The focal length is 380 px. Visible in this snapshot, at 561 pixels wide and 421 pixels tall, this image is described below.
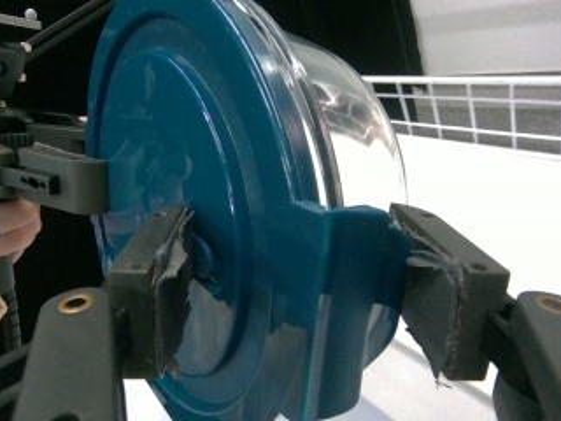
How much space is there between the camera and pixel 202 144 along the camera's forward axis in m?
0.091

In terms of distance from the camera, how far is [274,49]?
8.2 centimetres

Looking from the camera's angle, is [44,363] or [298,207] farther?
[298,207]

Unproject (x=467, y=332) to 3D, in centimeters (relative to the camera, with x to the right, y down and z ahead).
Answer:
(3.3, 2.1, 6.9)

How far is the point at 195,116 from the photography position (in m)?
0.091

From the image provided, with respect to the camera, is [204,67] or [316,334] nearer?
[316,334]

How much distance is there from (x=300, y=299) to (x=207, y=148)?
0.041 meters

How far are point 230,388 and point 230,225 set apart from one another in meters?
0.045

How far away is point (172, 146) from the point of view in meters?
0.105

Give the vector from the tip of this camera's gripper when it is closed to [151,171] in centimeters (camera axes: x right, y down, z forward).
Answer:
(-4.5, -2.0, 1.2)

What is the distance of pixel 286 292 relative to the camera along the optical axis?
0.076 metres

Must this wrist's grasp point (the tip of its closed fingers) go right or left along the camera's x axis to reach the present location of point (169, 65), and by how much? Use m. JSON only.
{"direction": "left", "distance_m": 0.031}

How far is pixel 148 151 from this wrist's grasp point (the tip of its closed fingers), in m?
0.054

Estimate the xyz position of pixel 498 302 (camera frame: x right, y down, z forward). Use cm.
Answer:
(3.8, 1.6, 6.9)

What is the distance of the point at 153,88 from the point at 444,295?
0.093 meters

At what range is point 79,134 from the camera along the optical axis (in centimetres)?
20.8

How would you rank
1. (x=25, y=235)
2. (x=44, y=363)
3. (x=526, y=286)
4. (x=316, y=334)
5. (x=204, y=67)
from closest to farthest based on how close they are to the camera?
1. (x=44, y=363)
2. (x=316, y=334)
3. (x=204, y=67)
4. (x=25, y=235)
5. (x=526, y=286)

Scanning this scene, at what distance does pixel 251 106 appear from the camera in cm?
7.9

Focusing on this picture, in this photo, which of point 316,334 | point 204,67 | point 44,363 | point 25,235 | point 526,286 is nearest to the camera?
point 44,363

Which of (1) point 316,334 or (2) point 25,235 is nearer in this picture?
(1) point 316,334

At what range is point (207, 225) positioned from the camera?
0.307 ft

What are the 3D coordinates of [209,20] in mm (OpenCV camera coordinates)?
(-17, -44, 88)

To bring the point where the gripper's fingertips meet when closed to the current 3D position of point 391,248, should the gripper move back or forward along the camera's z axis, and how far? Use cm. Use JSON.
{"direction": "back", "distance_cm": 3.1}

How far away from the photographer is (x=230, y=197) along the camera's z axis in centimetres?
8.4

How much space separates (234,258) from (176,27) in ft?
0.204

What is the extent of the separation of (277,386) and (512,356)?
4.4 cm

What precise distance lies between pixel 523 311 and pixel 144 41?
0.122 metres
